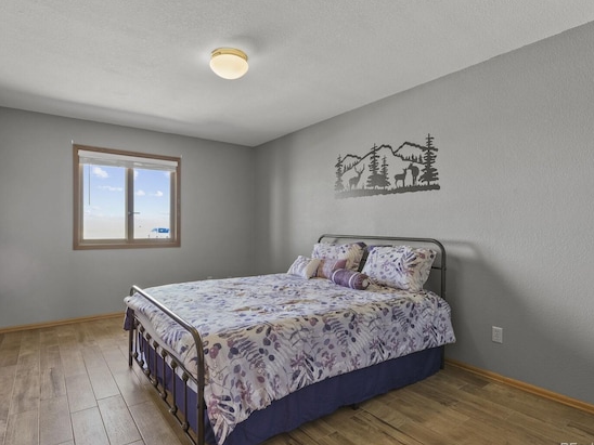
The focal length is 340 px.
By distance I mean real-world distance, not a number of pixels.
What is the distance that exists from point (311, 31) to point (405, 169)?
162 centimetres

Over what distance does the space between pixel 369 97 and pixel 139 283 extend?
3.65m

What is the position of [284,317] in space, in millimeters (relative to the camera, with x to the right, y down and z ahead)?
(-78, 576, 2057)

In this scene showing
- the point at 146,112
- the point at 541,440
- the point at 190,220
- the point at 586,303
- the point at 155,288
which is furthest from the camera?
the point at 190,220

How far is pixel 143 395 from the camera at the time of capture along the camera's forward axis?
92.7 inches

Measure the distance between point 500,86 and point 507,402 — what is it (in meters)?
2.32

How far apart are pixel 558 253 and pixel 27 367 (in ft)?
13.8

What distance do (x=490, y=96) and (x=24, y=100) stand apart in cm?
442

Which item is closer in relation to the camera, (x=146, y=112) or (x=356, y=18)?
(x=356, y=18)

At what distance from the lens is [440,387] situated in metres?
2.61

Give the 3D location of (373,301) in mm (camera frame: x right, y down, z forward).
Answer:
(549, 574, 2496)

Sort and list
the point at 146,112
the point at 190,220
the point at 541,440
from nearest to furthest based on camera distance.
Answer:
the point at 541,440 → the point at 146,112 → the point at 190,220

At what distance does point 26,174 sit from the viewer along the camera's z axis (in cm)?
376

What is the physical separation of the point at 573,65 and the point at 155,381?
3.60 metres

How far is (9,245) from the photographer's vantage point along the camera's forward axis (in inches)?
144

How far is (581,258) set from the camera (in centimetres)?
235

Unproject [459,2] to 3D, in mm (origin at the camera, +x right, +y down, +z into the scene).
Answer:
(946, -1289, 2062)

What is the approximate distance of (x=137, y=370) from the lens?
2756mm

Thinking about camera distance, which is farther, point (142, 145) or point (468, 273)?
point (142, 145)

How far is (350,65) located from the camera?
9.24 feet

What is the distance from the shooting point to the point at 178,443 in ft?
6.09

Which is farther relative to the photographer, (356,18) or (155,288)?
(155,288)

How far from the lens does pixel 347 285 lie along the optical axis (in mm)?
3000
